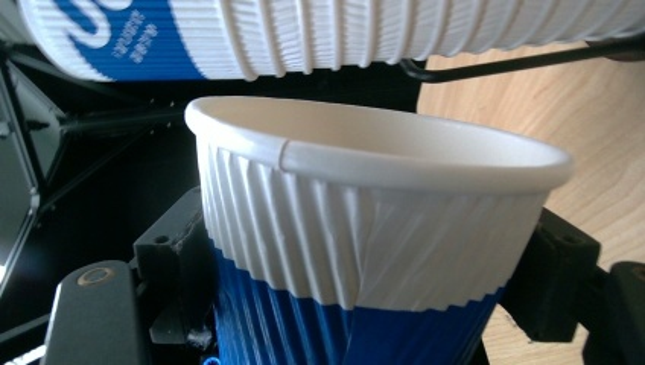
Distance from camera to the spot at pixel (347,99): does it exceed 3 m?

No

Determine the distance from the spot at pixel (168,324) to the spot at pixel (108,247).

About 1.63 m

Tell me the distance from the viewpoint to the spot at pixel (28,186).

About 1.23 m

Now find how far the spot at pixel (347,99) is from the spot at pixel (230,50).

About 1.30 m

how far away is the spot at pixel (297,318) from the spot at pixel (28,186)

About 1.60 m

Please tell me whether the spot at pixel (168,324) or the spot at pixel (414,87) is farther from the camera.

The spot at pixel (414,87)

